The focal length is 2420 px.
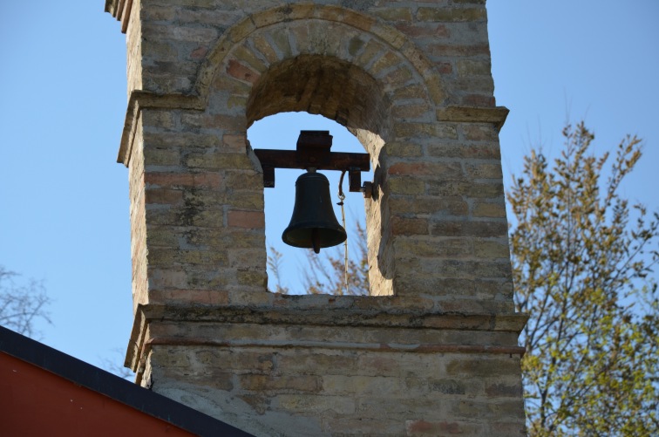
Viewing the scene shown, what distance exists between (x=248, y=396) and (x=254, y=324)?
1.27 ft

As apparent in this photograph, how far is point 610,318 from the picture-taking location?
1972cm

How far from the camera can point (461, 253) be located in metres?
11.8

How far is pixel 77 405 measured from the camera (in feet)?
31.1

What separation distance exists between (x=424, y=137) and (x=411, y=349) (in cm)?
129

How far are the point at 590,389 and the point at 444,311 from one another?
8070mm

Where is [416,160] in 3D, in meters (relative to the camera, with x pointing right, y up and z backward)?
(0.43, 0.29, -12.06)

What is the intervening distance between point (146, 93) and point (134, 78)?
0.53 metres

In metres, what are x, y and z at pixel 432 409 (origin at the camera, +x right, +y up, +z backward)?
(0.48, -0.88, -11.21)

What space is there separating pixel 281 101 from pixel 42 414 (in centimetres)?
374

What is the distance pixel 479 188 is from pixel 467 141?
0.94 feet

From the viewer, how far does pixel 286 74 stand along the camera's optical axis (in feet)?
40.8

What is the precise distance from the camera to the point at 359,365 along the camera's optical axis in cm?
1126

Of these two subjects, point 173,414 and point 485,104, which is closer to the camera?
point 173,414

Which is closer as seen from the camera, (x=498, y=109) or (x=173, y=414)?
(x=173, y=414)

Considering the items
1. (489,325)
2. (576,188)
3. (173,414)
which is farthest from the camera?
(576,188)

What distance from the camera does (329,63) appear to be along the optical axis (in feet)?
40.7

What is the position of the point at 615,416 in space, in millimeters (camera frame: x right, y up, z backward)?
(2245, -1552, -19014)

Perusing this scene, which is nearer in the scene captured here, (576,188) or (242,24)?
(242,24)

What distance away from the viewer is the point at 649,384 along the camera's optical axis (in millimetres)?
19283

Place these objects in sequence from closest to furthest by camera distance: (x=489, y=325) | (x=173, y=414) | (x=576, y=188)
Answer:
(x=173, y=414), (x=489, y=325), (x=576, y=188)

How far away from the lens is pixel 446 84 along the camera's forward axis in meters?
12.4

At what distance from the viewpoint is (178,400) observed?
35.6ft
